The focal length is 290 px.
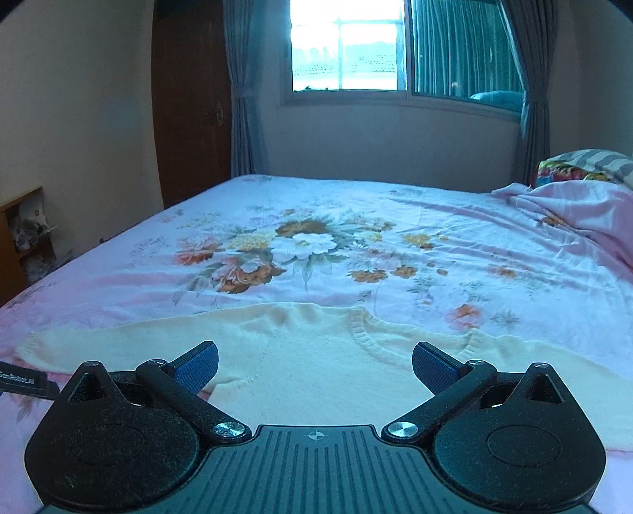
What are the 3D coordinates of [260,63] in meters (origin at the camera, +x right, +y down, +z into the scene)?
(-0.381, -1.459, 1.646)

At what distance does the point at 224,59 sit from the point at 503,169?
2082 millimetres

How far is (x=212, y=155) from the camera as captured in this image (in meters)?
2.062

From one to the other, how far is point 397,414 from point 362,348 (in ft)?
0.327

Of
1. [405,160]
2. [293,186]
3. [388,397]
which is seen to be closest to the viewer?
[388,397]

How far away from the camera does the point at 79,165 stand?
62.56 inches

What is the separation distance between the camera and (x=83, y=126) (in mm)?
1514

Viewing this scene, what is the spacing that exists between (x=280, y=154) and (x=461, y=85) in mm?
1382

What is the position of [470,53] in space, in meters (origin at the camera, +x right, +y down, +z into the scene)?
(1.070, -1.510, 1.396)

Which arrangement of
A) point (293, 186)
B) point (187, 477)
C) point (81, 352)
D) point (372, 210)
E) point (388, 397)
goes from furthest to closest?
point (293, 186) → point (372, 210) → point (81, 352) → point (388, 397) → point (187, 477)

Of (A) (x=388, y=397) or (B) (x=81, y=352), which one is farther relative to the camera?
(B) (x=81, y=352)

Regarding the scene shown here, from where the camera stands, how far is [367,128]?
169.7cm

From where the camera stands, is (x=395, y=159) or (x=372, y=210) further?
(x=395, y=159)

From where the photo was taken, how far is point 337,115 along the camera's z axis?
5.624 feet

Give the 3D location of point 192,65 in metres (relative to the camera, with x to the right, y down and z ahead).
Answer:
(-0.979, -1.646, 1.764)

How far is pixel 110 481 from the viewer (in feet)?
0.109

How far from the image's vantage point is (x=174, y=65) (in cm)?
179.7

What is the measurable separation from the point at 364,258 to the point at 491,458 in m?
0.499

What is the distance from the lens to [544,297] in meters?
0.388

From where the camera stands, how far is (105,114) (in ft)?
5.496

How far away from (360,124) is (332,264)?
1.523 meters

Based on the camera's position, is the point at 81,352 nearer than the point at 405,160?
Yes

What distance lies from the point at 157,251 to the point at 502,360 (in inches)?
26.66
